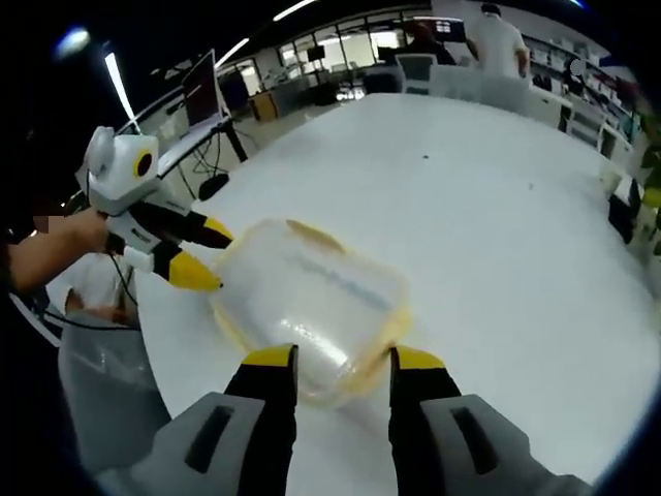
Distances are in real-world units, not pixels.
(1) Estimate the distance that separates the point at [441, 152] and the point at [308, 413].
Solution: Roughly 18.1 in
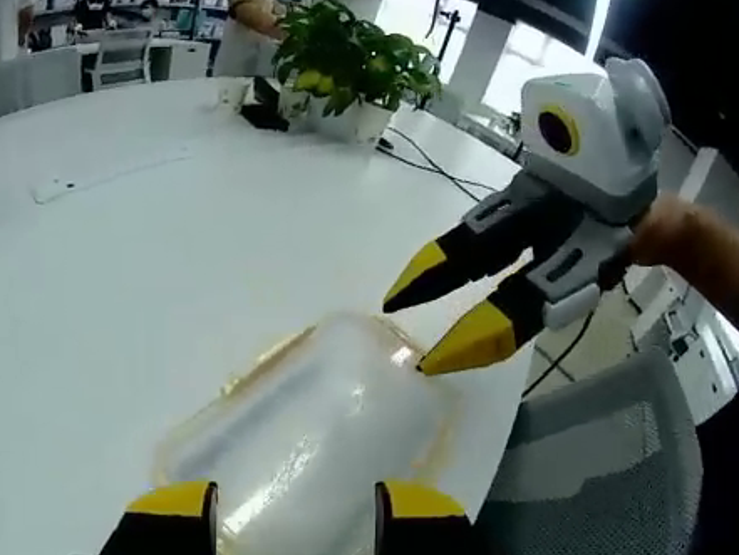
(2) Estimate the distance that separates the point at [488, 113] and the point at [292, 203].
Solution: Roughly 204.4 in
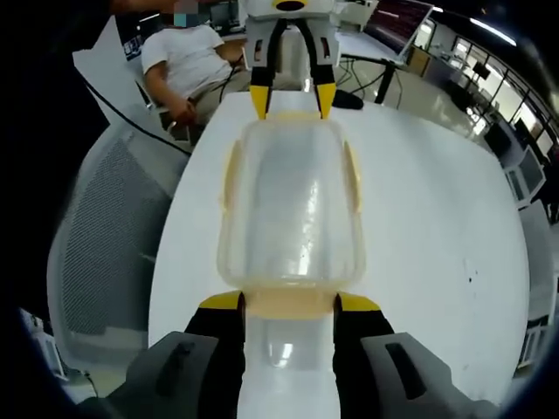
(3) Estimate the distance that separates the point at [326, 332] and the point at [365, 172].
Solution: Roughly 10.6 in
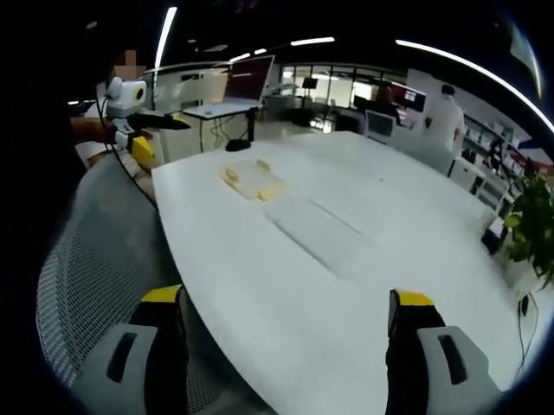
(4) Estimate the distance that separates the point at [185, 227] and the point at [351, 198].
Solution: Roughly 14.5 in
